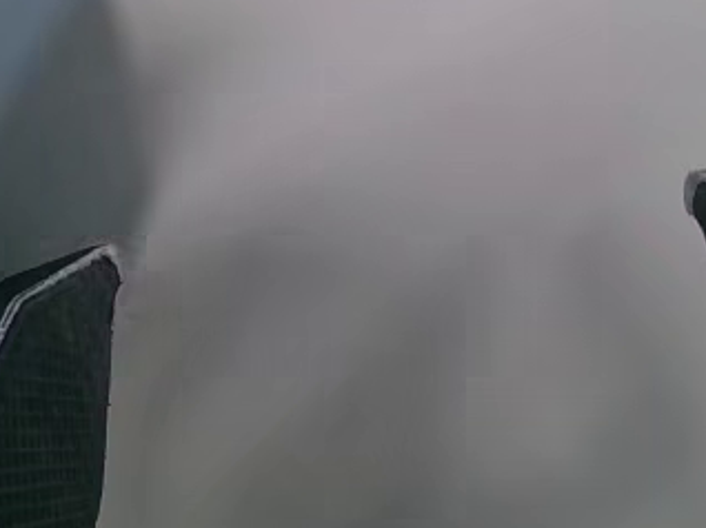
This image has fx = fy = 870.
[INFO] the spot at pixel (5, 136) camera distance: 9.6cm.
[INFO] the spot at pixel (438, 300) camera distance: 14.5cm.
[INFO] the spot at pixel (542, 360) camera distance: 14.0cm.
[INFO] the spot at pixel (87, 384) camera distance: 9.6cm.
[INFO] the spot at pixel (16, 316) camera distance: 8.2cm.
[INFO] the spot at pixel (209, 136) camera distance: 15.7cm.
